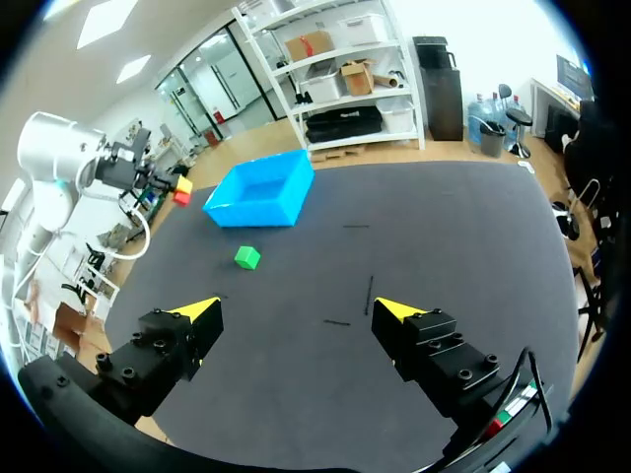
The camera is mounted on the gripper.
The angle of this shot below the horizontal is 47 deg.
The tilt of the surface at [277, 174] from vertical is 6 deg.
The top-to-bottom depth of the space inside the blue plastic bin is 72 mm.
